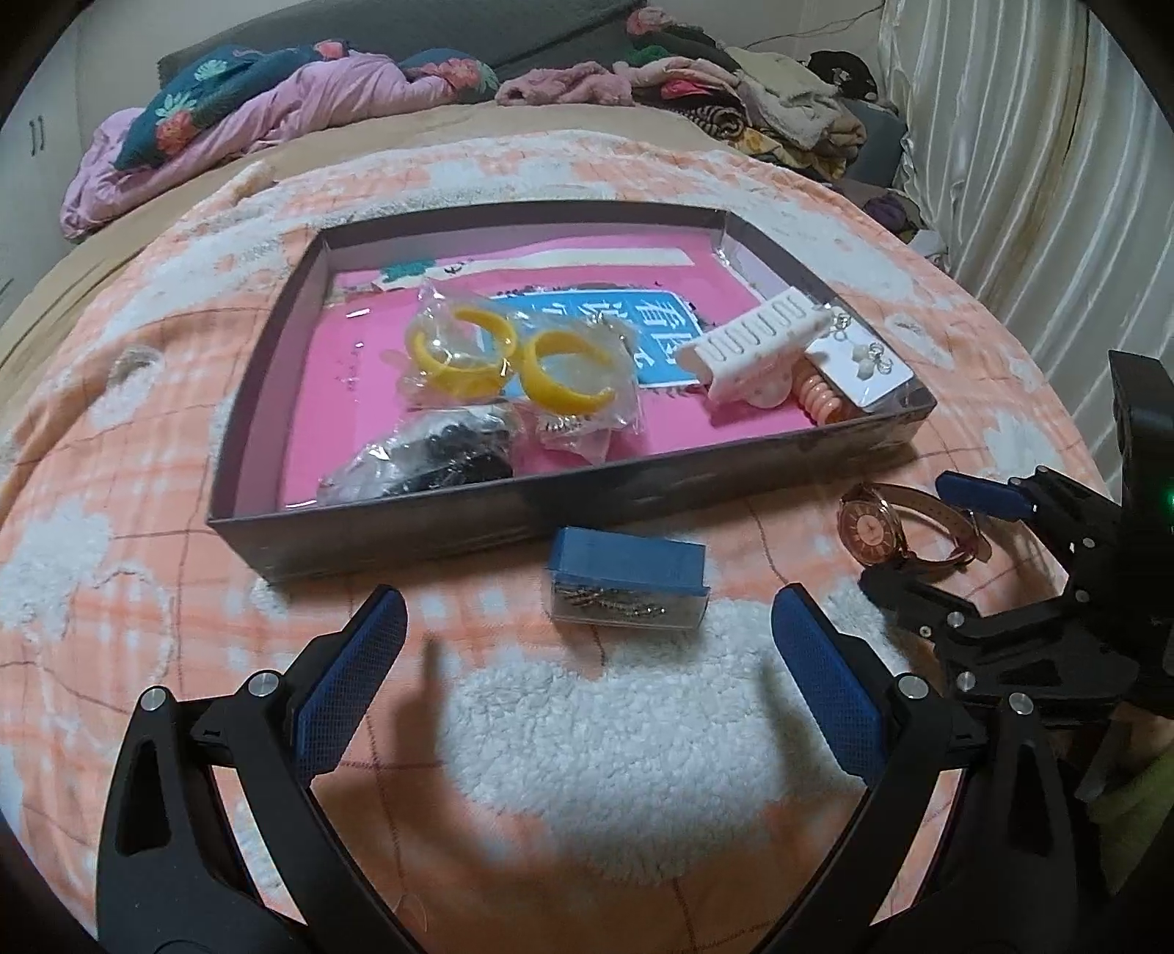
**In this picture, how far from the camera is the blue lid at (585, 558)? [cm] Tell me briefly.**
Seen from the camera, the blue lid at (585, 558) lies at a depth of 11.6 cm.

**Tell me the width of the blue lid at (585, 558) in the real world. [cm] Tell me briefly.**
Width-wise, the blue lid at (585, 558) comes in at 1.4 cm.

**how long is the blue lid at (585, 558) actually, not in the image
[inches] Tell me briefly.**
At full length, the blue lid at (585, 558) measures close to 1.7 in.

